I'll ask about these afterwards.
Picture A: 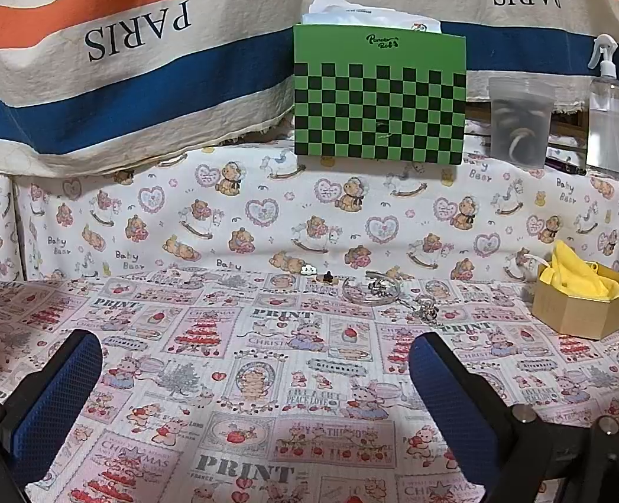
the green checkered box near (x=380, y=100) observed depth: 323 millimeters
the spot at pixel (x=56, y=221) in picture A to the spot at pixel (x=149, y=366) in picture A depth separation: 167 millimeters
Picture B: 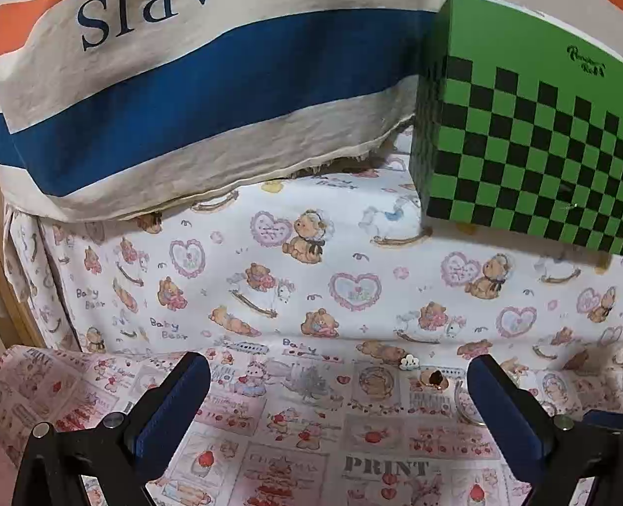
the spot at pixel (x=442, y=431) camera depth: 172 millimeters
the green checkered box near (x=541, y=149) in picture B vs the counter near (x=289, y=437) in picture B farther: The counter
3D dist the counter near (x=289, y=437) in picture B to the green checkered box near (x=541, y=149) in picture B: 235 millimeters
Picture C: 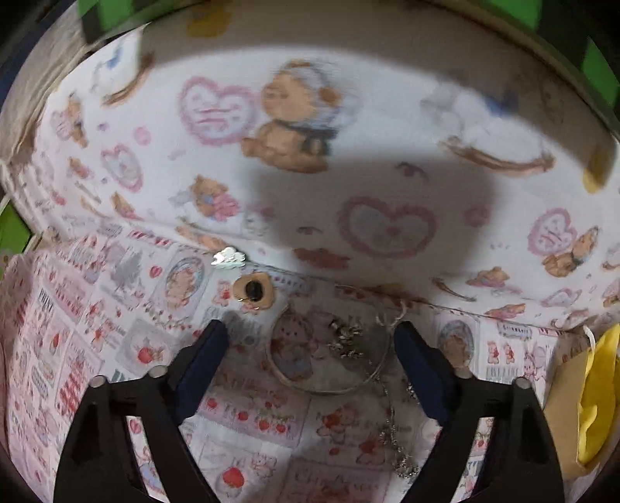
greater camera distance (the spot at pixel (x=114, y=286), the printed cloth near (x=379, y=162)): The spot at pixel (x=114, y=286)
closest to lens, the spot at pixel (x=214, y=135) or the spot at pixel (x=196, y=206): The spot at pixel (x=214, y=135)
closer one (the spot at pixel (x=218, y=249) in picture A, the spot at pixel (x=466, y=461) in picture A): The spot at pixel (x=466, y=461) in picture A
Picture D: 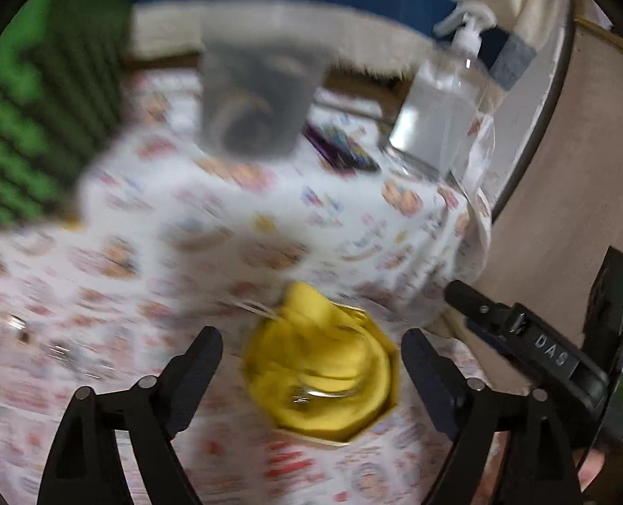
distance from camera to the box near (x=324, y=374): 190 millimeters
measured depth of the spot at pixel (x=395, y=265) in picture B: 197 millimeters
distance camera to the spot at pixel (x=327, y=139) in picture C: 62 millimeters
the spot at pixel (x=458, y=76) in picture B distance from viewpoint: 122 millimeters
